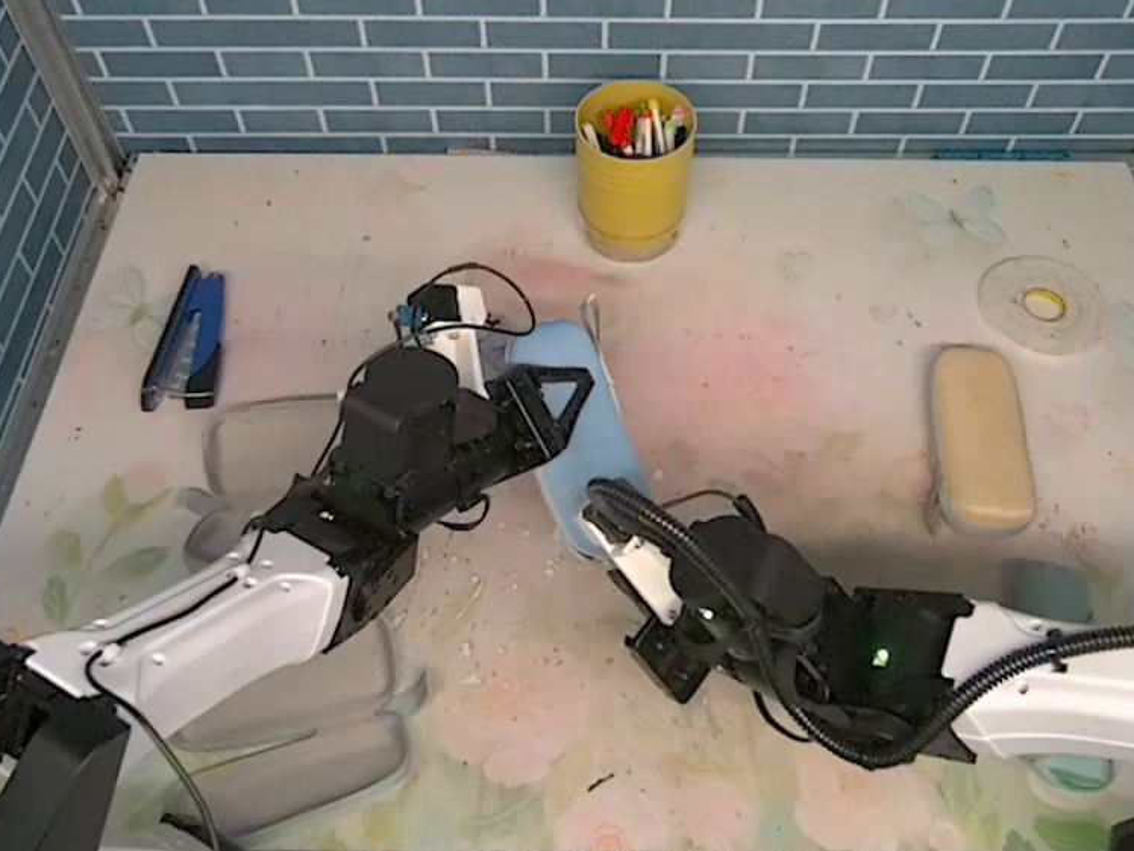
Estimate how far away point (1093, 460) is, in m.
1.011
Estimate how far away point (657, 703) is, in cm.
86.6
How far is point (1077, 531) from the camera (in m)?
0.962
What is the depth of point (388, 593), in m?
0.662
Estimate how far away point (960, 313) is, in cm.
111.3
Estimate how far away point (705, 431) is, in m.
1.016
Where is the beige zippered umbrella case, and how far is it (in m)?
(977, 443), 0.973 m
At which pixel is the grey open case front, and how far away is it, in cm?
(328, 739), 83.9 cm
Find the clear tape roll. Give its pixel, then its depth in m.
(1037, 304), 1.116 m
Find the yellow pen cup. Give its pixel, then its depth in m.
(639, 217), 1.120 m
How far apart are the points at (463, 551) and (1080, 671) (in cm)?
54.5
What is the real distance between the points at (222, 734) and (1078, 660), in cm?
61.9
